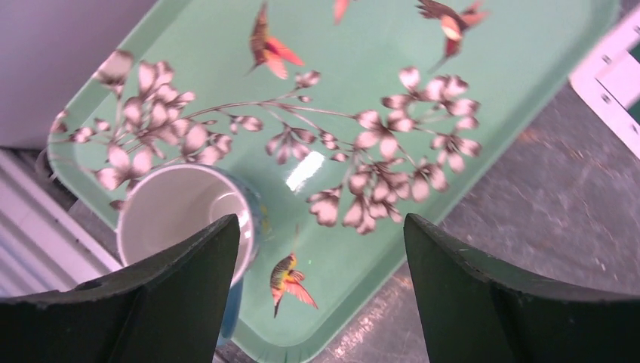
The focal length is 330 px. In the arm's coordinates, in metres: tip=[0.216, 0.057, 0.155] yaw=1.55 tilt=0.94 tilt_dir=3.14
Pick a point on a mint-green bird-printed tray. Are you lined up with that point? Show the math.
Mint-green bird-printed tray: at (356, 102)
Where the gripper would land if lowered straight down: (324, 212)
Gap right in the image ≈ 0.028 m
Gap up in the image ≈ 0.098 m
Image right, in the arm's axes = (cos(yaw), sin(yaw)) = (cos(1.55), sin(1.55)) = (0.021, 1.000)
Image up, in the arm's axes = (-sin(yaw), cos(yaw)) = (-1.000, 0.021)
Move = gap right × image right + gap up × image up = 0.028 × (0.021, 1.000) + 0.098 × (-1.000, 0.021) = (-0.097, 0.030) m
New position = tip + move = (0.216, 0.057) + (-0.097, 0.030) = (0.119, 0.087) m
Distance to move = √((-0.097)² + 0.030²) = 0.102 m
Lined up (within 0.02 m)? 0.102 ≥ 0.02, so no
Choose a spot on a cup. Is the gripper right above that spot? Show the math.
Cup: at (201, 198)
Where the gripper would land if lowered straight down: (324, 212)
Gap right in the image ≈ -0.109 m
Gap up in the image ≈ 0.013 m
Image right, in the arm's axes = (cos(yaw), sin(yaw)) = (cos(1.55), sin(1.55)) = (0.021, 1.000)
Image up, in the arm's axes = (-sin(yaw), cos(yaw)) = (-1.000, 0.021)
Move = gap right × image right + gap up × image up = -0.109 × (0.021, 1.000) + 0.013 × (-1.000, 0.021) = (-0.015, -0.109) m
New position = tip + move = (0.216, 0.057) + (-0.015, -0.109) = (0.201, -0.052) m
Distance to move = √((-0.015)² + (-0.109)²) = 0.110 m
Lined up (within 0.02 m)? 0.110 ≥ 0.02, so no
